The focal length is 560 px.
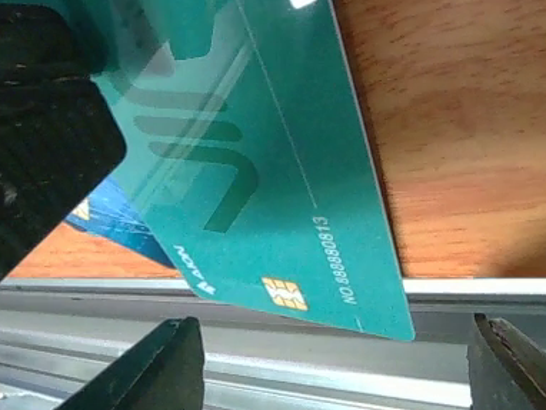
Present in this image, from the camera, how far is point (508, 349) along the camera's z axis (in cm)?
7.9

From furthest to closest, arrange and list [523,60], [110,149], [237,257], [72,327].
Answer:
[72,327], [237,257], [110,149], [523,60]

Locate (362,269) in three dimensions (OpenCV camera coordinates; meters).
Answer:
(0.017, 0.012, 0.105)

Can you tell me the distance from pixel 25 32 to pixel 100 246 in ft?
0.275

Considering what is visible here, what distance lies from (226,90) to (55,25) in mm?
26

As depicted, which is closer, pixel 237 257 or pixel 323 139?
pixel 323 139

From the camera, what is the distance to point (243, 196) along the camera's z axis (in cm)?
10.1

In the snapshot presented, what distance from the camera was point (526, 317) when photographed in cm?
12.2

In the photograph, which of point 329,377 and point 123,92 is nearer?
point 123,92

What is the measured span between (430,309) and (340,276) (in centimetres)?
4.0

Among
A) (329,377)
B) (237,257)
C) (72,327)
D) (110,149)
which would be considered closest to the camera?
(110,149)

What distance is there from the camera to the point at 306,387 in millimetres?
167

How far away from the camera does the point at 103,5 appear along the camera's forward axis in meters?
0.077

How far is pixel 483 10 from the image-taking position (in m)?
0.056

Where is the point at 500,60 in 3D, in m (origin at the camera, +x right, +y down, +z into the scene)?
(0.026, -0.016, 0.060)

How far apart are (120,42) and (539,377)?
73 mm

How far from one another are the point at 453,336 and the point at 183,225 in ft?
0.221

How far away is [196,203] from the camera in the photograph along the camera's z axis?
110 millimetres

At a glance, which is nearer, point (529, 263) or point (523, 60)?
point (523, 60)

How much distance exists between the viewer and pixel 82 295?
0.751 ft

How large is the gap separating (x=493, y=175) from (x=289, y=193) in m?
0.034

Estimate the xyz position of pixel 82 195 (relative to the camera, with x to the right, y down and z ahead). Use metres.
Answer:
(-0.026, -0.002, 0.081)

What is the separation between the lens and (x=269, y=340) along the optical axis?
16.8 cm
